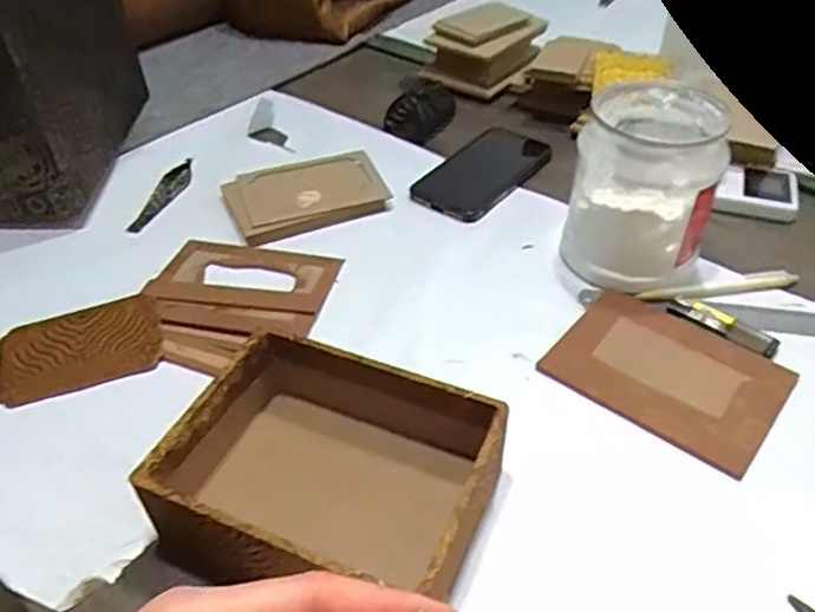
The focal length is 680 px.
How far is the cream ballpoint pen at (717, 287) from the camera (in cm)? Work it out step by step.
Edges: (638, 298), (799, 276)
True span across the view ≈ 13.8 cm
Span in pixels = √((799 − 638)² + (298 − 276)²) = 162 px
Distance = focal length × true span / span in pixels = 680 × 13.8 / 162 = 57.9 cm
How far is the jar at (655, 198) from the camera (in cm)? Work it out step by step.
Edges: (641, 80), (641, 291)
True span across the view ≈ 17.8 cm
Span in pixels = 291 − 80 = 211 px
Distance = focal length × true span / span in pixels = 680 × 17.8 / 211 = 57.4 cm
